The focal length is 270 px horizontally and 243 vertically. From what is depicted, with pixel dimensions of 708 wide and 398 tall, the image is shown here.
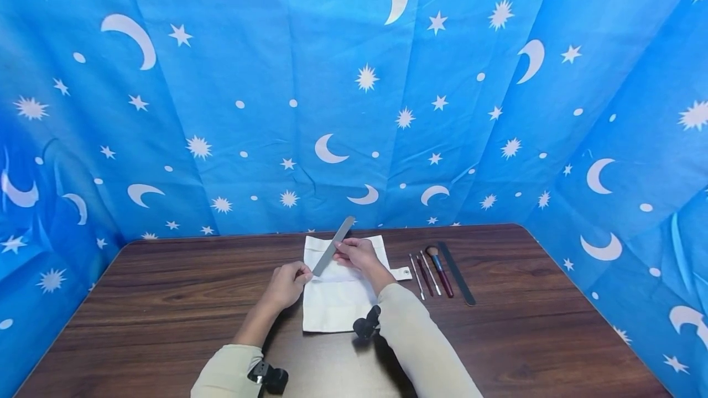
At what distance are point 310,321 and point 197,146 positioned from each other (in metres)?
0.415

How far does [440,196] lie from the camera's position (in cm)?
63.3

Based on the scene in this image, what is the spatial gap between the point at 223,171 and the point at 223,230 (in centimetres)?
19.1

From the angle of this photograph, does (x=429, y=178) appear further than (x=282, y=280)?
Yes

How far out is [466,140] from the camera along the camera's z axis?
537mm

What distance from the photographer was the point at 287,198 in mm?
598

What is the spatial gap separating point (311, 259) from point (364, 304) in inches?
6.30

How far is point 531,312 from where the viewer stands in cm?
51.6

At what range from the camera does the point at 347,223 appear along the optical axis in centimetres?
61.6

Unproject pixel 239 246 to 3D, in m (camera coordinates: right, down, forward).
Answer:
(-0.268, 0.128, 0.640)

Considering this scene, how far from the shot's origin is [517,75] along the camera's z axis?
46.9cm

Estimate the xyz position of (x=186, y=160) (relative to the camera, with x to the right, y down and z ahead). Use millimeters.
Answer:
(-318, -82, 517)

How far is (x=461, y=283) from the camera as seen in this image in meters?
0.563

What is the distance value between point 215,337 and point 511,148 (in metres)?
0.706

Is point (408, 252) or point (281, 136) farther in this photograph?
point (408, 252)

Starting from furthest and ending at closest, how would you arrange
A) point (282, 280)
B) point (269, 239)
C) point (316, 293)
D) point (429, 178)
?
point (269, 239)
point (429, 178)
point (316, 293)
point (282, 280)

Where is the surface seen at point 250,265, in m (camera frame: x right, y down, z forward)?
(-0.221, 0.166, 0.592)

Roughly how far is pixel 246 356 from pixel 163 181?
0.410 metres

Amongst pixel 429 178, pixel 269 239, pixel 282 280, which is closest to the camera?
pixel 282 280

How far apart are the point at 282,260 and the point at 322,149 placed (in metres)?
0.293

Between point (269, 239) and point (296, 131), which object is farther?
point (269, 239)

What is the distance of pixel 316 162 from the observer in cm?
53.8

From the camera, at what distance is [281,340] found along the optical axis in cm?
46.4
